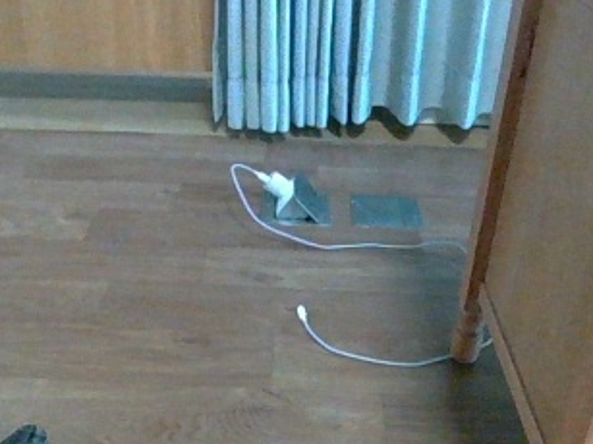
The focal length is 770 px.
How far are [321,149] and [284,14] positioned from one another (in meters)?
0.273

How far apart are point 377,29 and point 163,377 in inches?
36.70

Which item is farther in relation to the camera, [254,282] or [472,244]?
[254,282]

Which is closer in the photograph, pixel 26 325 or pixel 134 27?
pixel 26 325

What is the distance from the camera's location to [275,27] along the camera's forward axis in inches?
60.17

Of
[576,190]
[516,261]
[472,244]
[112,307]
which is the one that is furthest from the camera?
[112,307]

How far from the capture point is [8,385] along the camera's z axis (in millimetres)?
922

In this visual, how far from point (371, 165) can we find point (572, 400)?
101.3 centimetres

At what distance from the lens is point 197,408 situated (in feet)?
2.953

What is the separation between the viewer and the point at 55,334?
101.5 centimetres

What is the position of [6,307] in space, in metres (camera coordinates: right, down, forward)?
(-0.405, 0.120, 1.065)

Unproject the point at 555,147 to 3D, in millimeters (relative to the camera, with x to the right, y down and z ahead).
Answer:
(221, -62, 668)

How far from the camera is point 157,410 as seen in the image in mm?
894

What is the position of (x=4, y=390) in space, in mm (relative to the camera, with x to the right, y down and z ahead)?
(-354, 205, 915)

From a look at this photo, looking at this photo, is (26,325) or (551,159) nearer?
(551,159)

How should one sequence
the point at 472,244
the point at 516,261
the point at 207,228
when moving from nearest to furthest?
the point at 516,261 < the point at 472,244 < the point at 207,228

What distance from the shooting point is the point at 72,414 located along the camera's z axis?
882 mm

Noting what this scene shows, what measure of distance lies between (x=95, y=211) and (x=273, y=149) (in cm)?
42.4

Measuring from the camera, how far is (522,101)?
2.582 feet

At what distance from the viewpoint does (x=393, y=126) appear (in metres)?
1.737

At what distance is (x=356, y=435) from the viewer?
0.870m

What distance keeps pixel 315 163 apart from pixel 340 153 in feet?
0.239

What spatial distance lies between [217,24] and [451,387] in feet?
2.970
